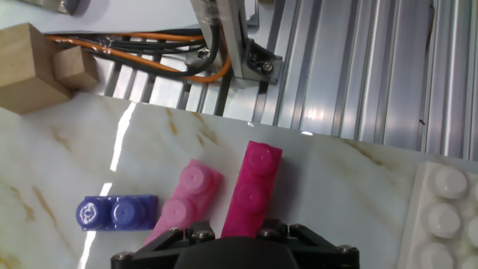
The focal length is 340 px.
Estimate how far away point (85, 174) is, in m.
0.339
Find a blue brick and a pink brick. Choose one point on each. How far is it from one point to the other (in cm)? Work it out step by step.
Blue brick: at (107, 213), depth ≈ 29.6 cm
Pink brick: at (255, 185), depth ≈ 26.8 cm
Difference across the image ≈ 13.1 cm
Depth difference = 29.6 − 26.8 = 2.8 cm
Straight-line distance = √(difference across the image² + depth difference²) = √(13.1² + 2.8²) = 13.4 cm
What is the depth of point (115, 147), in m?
0.344
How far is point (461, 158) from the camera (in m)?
0.319
